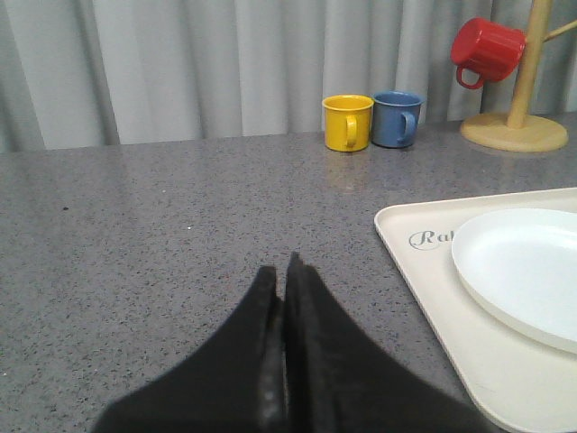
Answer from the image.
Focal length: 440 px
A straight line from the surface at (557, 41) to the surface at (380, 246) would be 547 mm long.
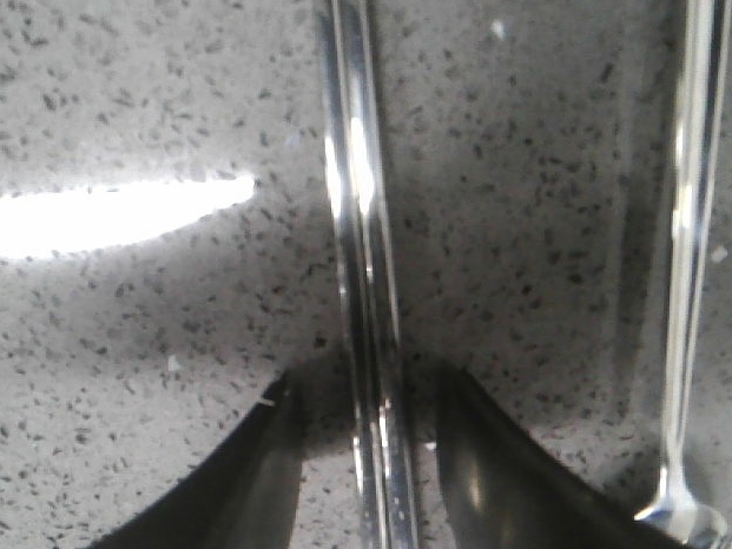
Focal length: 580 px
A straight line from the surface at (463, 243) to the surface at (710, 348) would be 60 mm long.
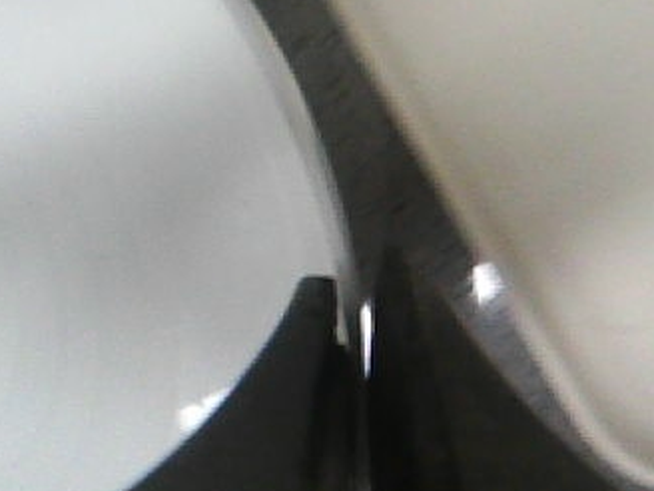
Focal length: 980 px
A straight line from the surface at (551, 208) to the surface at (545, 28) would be 39 mm long.
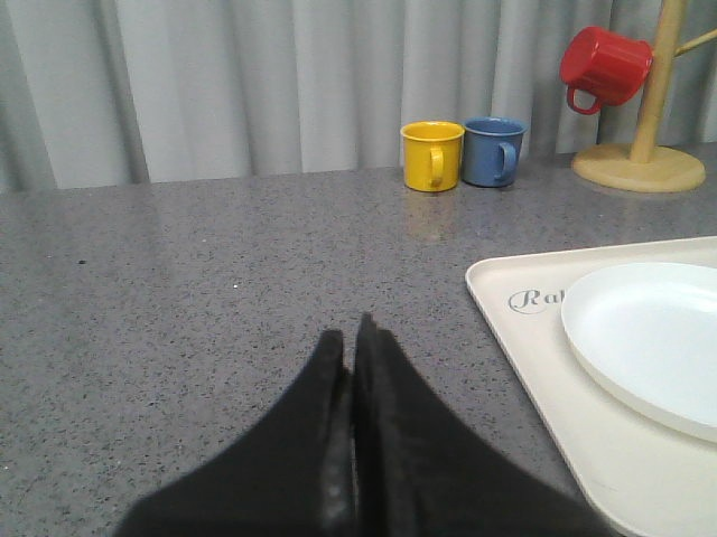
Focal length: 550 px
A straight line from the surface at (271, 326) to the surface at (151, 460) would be 137 mm long.
